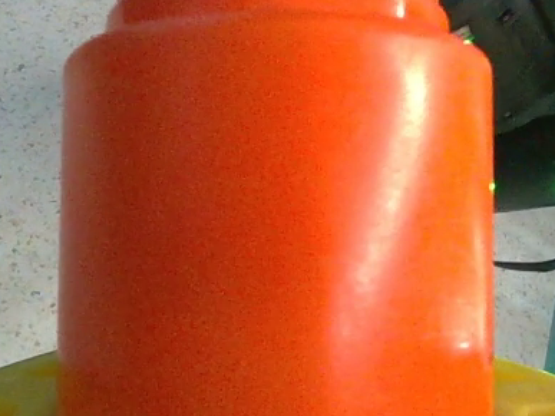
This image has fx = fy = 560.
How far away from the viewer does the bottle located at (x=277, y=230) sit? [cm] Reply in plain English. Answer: The bottle located at (x=277, y=230) appears at a camera distance of 5.0 centimetres.
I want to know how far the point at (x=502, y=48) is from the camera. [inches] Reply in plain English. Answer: The distance between the lens and the point at (x=502, y=48) is 7.0 inches.
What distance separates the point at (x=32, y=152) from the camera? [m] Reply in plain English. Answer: Looking through the camera, the point at (x=32, y=152) is about 0.331 metres away.
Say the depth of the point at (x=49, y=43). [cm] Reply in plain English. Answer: The point at (x=49, y=43) appears at a camera distance of 38.5 centimetres.
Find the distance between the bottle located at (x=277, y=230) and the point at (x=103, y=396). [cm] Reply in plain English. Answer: The estimated distance from the point at (x=103, y=396) to the bottle located at (x=277, y=230) is 2.4 centimetres.
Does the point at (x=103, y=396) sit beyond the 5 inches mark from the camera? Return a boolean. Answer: false
